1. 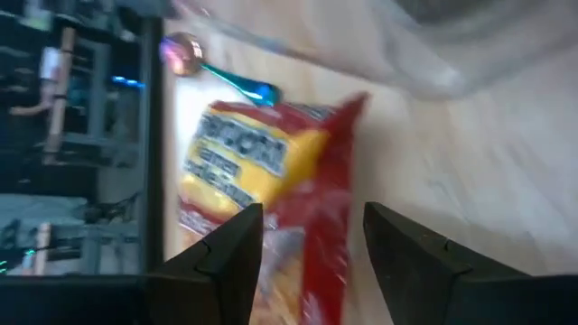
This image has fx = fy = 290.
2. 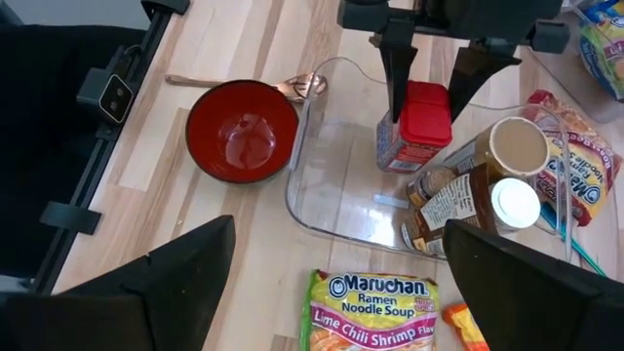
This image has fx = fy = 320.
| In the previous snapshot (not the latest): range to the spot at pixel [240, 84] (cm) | 20 |
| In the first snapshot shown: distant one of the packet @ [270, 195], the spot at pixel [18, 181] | spot at pixel [18, 181] |
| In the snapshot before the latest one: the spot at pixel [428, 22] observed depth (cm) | 11 |
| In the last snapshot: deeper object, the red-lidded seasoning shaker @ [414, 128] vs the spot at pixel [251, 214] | spot at pixel [251, 214] |
